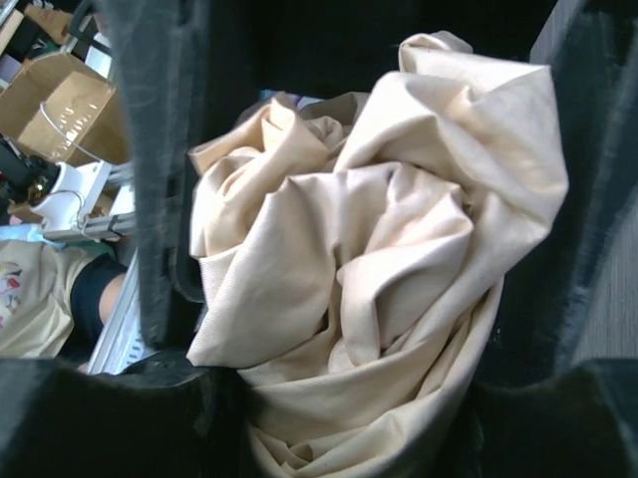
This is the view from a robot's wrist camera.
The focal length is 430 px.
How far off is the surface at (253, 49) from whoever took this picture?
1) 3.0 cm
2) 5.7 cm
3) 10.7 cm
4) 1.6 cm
3
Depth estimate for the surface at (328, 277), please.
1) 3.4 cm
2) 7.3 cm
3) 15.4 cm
2
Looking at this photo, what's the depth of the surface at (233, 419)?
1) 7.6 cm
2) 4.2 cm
1
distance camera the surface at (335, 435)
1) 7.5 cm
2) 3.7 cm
1
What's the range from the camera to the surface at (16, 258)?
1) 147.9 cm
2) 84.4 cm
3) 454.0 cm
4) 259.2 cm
2
